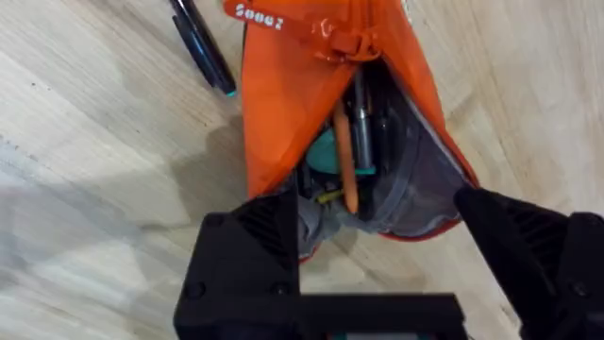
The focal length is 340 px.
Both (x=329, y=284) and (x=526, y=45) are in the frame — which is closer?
(x=526, y=45)

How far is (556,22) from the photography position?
0.28 metres

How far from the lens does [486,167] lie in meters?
0.34

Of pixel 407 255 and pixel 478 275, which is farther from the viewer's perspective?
pixel 478 275

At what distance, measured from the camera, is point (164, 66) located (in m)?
0.22

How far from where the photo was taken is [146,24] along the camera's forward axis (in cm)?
20.7

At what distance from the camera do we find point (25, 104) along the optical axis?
21.1cm

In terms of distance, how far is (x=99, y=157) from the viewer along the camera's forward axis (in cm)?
23.8

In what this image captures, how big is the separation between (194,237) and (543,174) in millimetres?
356

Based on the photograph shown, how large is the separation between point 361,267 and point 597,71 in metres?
0.28

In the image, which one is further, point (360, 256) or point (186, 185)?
point (360, 256)

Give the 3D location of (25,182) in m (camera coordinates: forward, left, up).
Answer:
(0.234, 0.186, -0.006)

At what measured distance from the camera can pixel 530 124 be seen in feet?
1.06

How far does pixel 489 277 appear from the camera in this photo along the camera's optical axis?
0.43 metres

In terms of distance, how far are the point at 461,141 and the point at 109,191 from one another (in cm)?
29.6

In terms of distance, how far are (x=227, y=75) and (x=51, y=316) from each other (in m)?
0.26

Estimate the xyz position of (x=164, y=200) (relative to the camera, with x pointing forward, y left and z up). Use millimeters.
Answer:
(266, 104, -21)

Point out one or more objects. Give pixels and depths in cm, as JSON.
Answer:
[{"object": "orange pen", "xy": [346, 156], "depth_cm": 24.0}, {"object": "black pen", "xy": [200, 45], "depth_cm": 21.1}]
